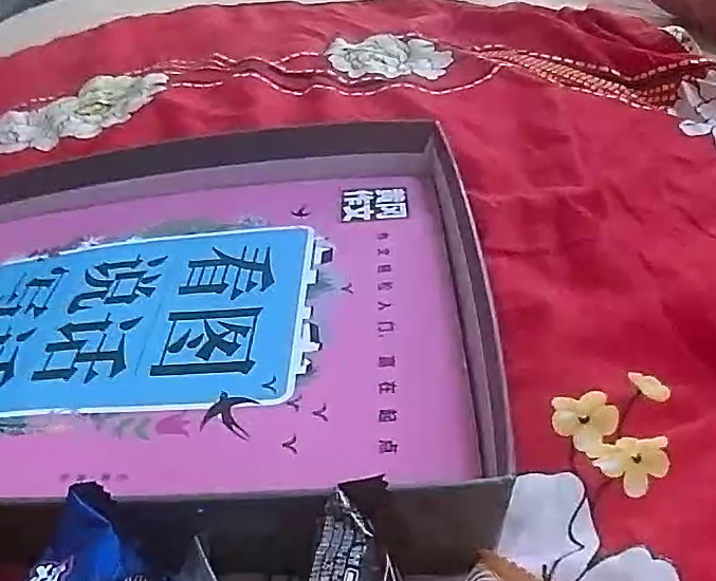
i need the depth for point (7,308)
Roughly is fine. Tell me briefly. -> Depth: 27 cm.
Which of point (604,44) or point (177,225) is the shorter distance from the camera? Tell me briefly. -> Point (177,225) is nearer.
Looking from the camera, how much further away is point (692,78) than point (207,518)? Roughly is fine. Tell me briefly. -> Roughly 26 cm.
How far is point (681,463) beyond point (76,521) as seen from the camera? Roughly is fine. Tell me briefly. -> Around 5 cm, I think.
